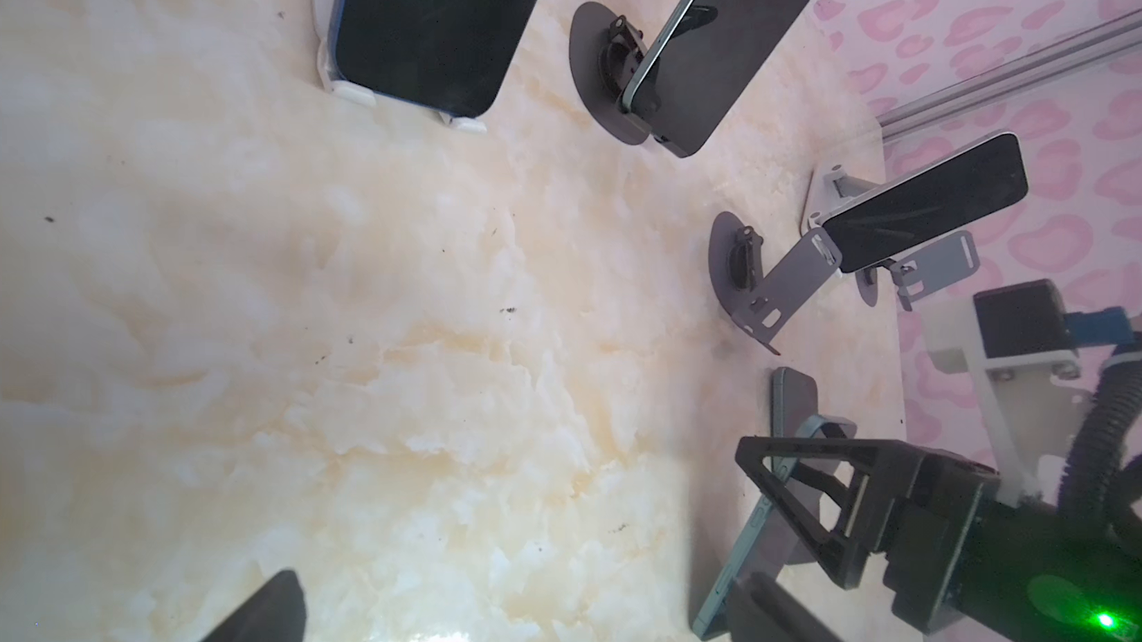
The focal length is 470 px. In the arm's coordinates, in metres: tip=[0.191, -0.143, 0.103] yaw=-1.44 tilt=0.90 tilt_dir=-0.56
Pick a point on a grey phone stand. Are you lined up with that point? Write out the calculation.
Grey phone stand: pixel (774, 279)
Where the gripper would land if it went straight down: (341, 525)
Offset right in the picture: about 0.271 m
Offset up in the picture: about 0.125 m
Picture right, in the arm's axes = (cos(yaw), sin(yaw)) = (cos(-1.44), sin(-1.44)) = (0.130, -0.991)
Picture up, in the arm's axes = (-sin(yaw), cos(yaw)) = (0.991, 0.130)
Move = offset right * picture right + offset up * picture up = 0.271 * (0.130, -0.991) + 0.125 * (0.991, 0.130) = (0.159, -0.252) m
Target = tip + move = (0.191, -0.143) + (0.159, -0.252) = (0.350, -0.395) m
Distance to move = sqrt(0.159^2 + (-0.252)^2) = 0.298 m
Lined up (within 0.02 m)? 0.298 >= 0.02, so no
